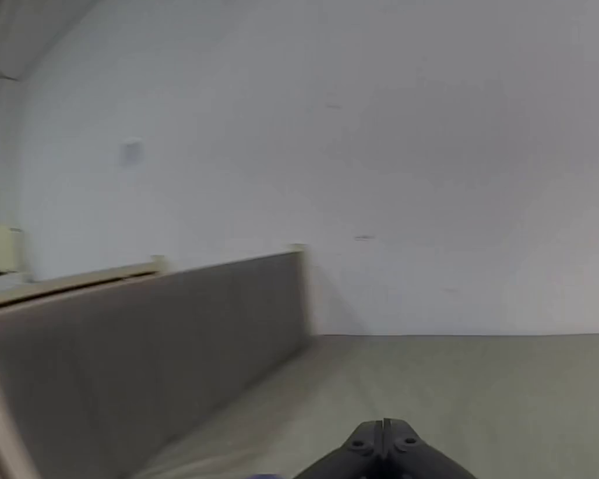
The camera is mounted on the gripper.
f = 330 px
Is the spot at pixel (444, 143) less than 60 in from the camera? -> Yes.
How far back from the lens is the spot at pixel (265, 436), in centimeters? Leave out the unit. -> 62.5
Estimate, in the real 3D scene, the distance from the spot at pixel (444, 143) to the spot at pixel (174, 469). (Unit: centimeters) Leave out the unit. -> 128.7
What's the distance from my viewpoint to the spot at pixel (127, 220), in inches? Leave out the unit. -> 75.4
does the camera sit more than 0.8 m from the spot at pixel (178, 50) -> Yes.
